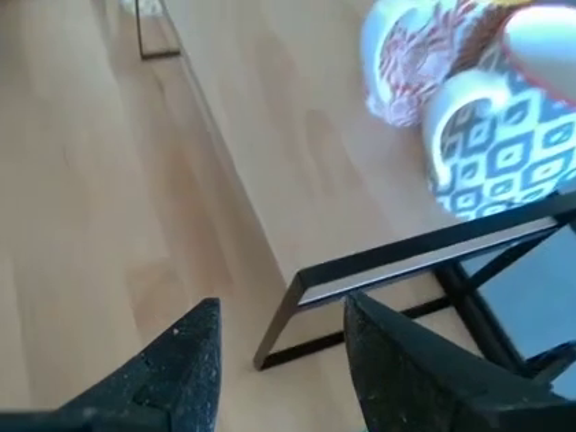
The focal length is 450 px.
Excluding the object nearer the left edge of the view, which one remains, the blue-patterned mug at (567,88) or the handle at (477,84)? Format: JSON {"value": "the blue-patterned mug"}
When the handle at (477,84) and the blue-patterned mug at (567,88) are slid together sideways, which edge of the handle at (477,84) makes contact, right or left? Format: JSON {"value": "right"}
